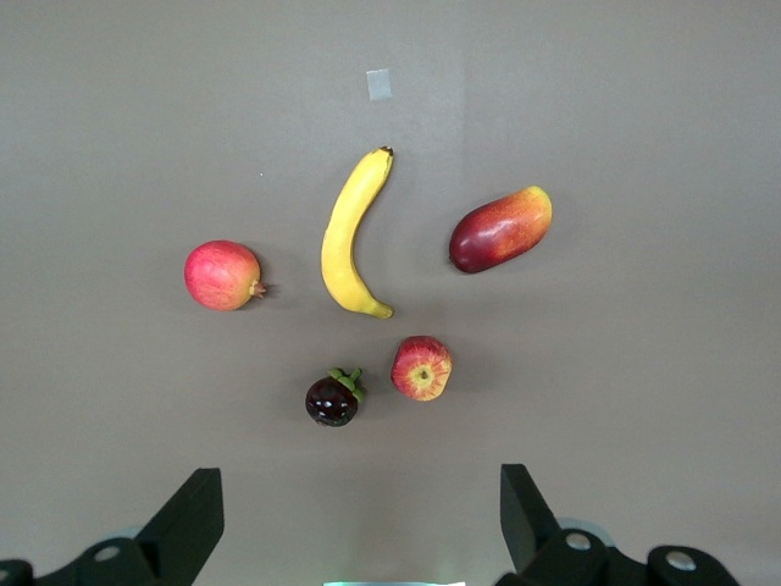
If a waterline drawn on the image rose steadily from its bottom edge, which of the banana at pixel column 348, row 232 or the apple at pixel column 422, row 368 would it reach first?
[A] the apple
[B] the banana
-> A
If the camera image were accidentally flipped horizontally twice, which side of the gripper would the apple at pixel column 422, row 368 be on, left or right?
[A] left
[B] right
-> B
